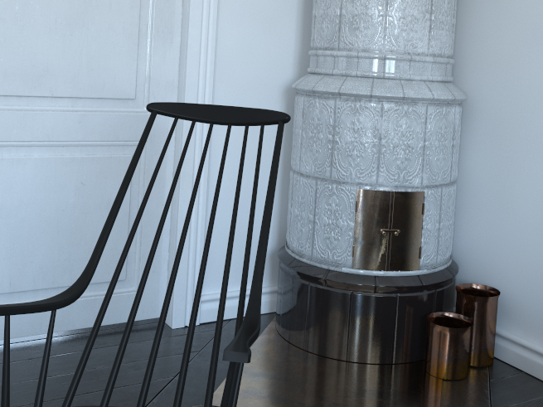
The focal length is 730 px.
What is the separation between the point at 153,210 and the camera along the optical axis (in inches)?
122

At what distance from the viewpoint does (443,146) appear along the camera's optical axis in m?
2.84

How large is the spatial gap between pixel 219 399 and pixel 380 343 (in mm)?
677

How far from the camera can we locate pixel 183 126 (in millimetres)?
2997

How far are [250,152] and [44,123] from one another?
871mm

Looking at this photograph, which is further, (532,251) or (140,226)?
(140,226)

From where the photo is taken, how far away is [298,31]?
10.5ft

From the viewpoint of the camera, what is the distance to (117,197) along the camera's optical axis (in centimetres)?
183

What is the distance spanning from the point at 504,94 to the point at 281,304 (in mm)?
1256

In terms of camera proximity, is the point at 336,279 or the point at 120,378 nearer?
the point at 120,378

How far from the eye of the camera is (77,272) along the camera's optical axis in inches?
118

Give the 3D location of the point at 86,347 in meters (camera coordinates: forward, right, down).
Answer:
(1.75, -0.42, 0.32)

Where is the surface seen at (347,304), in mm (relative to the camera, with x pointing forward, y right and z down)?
(2858, 293, 381)

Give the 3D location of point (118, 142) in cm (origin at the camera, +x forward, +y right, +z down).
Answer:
(296, -61, -25)

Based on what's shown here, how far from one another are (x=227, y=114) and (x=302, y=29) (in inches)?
56.0

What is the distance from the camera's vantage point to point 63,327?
3008mm

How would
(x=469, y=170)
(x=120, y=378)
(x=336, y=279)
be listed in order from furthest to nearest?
1. (x=469, y=170)
2. (x=336, y=279)
3. (x=120, y=378)

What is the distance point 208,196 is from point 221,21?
0.74 metres

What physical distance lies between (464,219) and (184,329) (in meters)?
1.26

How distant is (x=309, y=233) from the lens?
294cm

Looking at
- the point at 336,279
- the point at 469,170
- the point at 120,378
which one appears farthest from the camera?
the point at 469,170

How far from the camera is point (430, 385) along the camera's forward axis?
2.72m

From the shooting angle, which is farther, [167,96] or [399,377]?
[167,96]
